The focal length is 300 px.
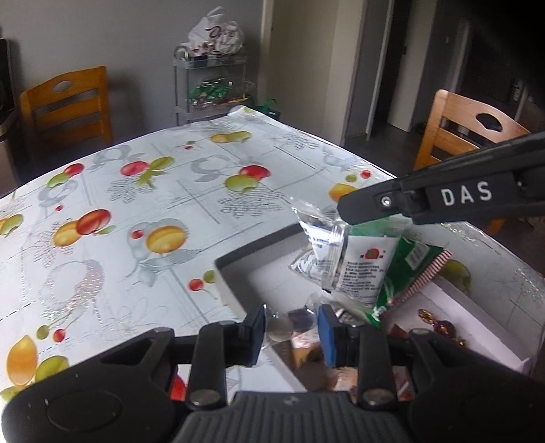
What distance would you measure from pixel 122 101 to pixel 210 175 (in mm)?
1139

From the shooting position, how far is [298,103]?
226.2cm

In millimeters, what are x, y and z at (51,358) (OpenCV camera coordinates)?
(-237, 137, 217)

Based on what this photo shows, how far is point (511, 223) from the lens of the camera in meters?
1.83

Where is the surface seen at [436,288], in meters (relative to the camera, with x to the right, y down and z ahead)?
(0.182, 0.073, 0.284)

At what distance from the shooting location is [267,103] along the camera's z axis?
1.60 meters

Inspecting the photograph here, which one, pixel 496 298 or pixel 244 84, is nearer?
pixel 496 298

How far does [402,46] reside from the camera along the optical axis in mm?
2637

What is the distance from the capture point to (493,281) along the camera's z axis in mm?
313

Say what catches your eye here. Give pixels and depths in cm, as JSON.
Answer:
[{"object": "white fruit-print oilcloth", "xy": [135, 198], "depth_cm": 43.8}, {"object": "shallow white cardboard box", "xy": [241, 269], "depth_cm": 31.5}]

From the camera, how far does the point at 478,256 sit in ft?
1.12

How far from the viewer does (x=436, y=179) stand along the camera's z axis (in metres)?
0.08

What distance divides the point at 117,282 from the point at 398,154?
9.002ft

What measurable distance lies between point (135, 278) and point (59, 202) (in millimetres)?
269

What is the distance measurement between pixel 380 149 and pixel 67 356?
2793 millimetres

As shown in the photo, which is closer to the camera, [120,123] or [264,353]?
[264,353]

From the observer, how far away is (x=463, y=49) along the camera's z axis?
275.2 cm

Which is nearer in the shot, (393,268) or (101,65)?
(393,268)
